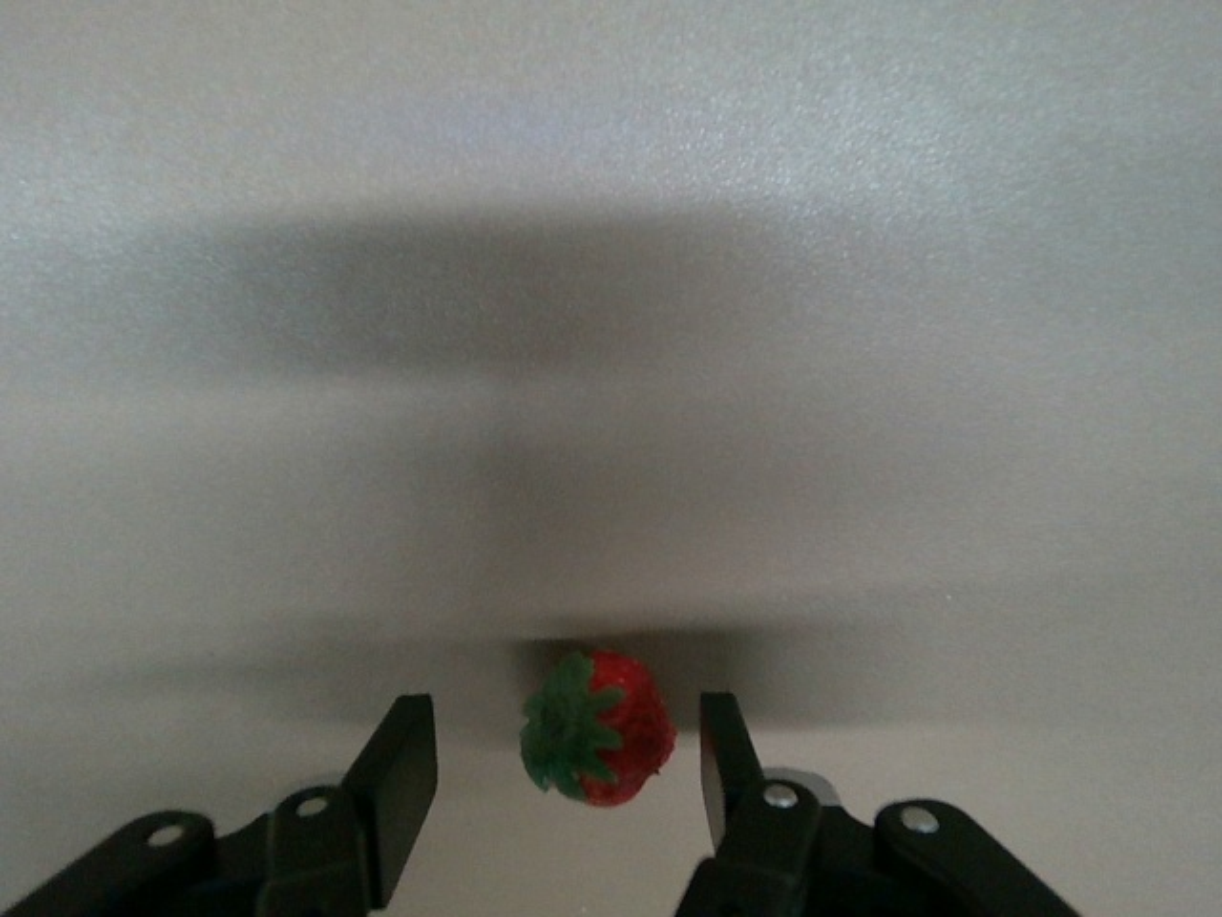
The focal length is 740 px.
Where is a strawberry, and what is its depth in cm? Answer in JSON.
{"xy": [596, 734], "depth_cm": 15.1}
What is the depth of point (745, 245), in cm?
14.0
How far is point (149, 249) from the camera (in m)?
0.15
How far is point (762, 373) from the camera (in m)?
0.15
